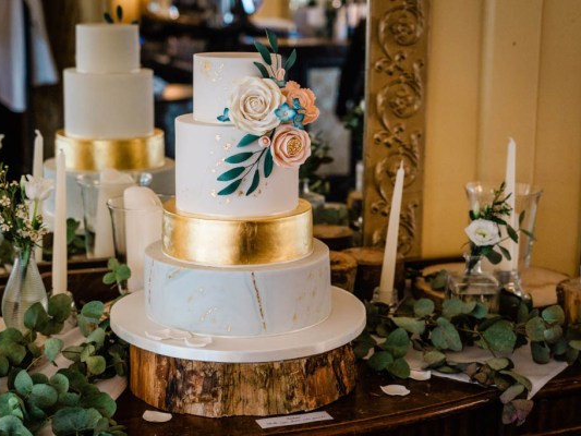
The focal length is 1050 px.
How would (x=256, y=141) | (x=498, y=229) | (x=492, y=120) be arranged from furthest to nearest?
(x=492, y=120), (x=498, y=229), (x=256, y=141)

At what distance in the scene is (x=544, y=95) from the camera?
259 cm

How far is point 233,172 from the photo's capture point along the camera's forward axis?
176 centimetres

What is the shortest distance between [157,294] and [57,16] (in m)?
1.02

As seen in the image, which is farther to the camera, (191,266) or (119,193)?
(119,193)

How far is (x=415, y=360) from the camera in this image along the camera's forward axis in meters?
2.04

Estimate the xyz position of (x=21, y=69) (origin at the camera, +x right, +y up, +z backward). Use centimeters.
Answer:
(-68, 38, -264)

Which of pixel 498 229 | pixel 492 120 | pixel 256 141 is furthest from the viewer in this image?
pixel 492 120

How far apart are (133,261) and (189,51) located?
2.45ft

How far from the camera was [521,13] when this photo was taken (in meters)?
2.51

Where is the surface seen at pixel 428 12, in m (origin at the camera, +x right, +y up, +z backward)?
(0.32, 0.48, -2.44)

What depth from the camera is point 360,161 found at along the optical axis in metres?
2.51

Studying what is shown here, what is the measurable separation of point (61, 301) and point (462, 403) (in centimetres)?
78

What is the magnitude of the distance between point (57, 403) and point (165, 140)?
3.22ft

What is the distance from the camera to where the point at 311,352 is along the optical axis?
1.78 m

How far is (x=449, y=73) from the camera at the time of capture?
252 cm

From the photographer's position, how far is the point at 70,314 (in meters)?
2.06

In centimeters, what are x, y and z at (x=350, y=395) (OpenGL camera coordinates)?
(11, -32, -189)

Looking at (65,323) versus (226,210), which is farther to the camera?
(65,323)

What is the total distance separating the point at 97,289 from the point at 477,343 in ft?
2.73

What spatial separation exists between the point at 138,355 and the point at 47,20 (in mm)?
1110

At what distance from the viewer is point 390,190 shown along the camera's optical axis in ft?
8.24

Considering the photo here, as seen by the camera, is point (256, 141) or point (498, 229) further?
point (498, 229)
